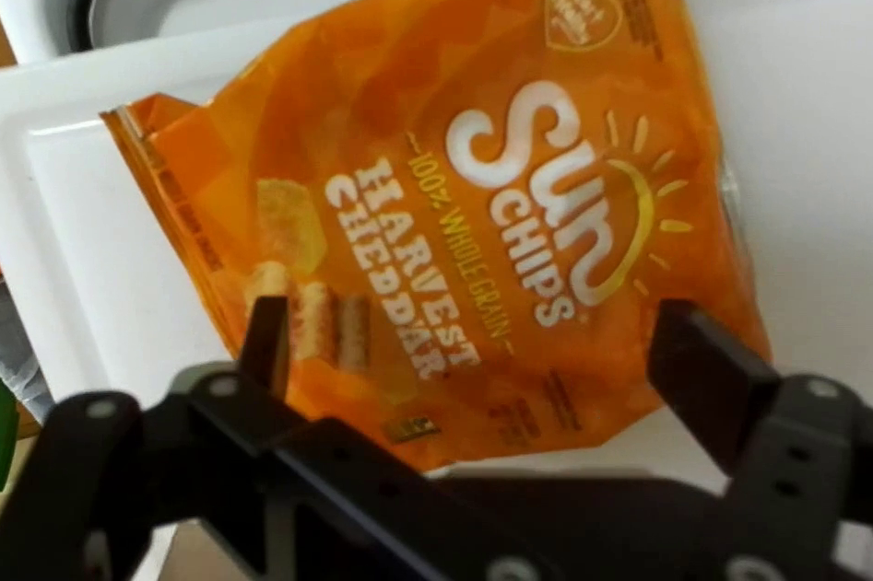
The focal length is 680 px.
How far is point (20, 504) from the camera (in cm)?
8.7
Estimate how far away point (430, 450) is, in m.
0.21
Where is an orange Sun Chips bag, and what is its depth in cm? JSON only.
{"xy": [442, 174], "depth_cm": 17.3}
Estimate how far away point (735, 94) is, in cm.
18.5
